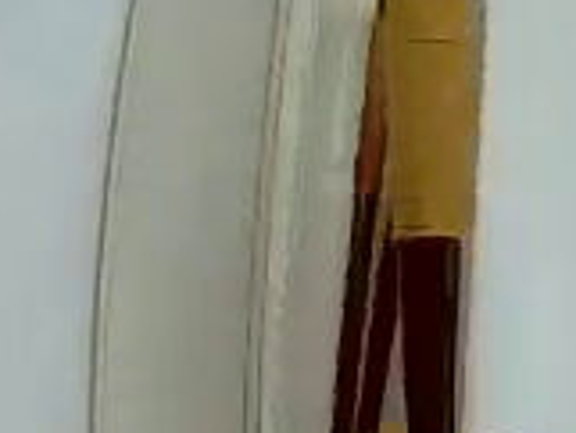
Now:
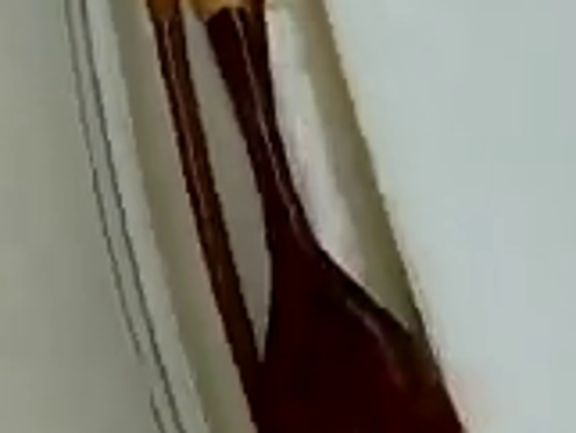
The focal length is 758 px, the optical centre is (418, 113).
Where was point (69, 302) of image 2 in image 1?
[195, 372]
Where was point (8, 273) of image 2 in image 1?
[150, 333]
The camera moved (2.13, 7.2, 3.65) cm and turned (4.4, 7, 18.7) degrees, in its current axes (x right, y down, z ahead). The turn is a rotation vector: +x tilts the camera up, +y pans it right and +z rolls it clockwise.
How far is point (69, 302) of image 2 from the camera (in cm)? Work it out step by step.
Match in image 1: (195, 372)
Lens distortion: too large to triangulate
Estimated depth ≈ 16.3 cm
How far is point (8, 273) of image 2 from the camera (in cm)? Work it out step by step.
Match in image 1: (150, 333)
Lens distortion: too large to triangulate
Estimated depth ≈ 16.4 cm
